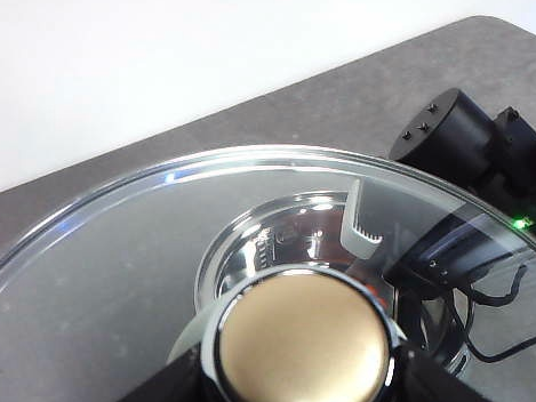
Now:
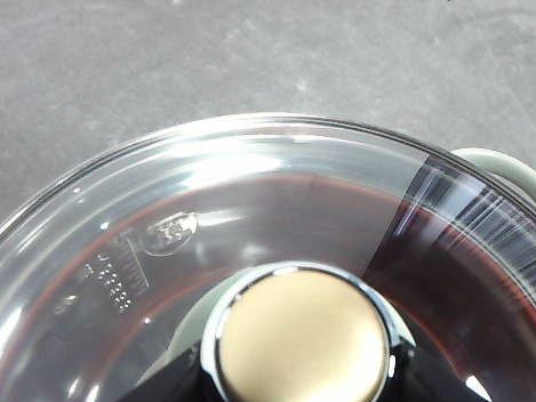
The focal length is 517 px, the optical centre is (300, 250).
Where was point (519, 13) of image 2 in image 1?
hidden
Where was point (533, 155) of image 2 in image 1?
hidden
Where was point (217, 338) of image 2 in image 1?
moved
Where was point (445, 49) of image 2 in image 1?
hidden
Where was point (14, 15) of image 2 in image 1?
[202, 141]
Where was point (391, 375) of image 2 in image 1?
moved
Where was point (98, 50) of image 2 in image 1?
hidden
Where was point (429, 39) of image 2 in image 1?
hidden
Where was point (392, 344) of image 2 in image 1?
on the gripper
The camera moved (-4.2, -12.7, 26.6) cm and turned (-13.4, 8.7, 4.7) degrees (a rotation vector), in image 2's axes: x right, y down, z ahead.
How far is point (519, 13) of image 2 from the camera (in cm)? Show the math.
Match in image 1: hidden, so can't triangulate
Estimated depth ≈ 49.8 cm
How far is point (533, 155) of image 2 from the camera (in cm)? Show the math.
Match in image 1: hidden, so can't triangulate
Estimated depth ≈ 41.1 cm
